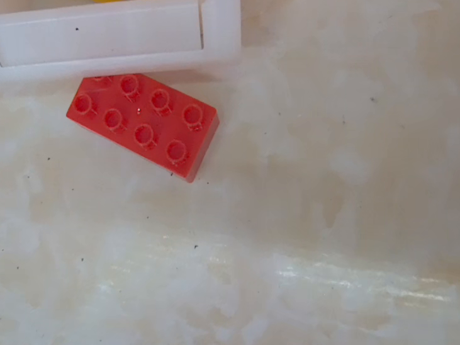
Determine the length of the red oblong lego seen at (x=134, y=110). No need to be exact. 0.07 m
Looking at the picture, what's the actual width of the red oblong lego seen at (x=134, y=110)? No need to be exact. 0.03 m
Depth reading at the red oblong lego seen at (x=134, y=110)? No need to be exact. 0.19 m
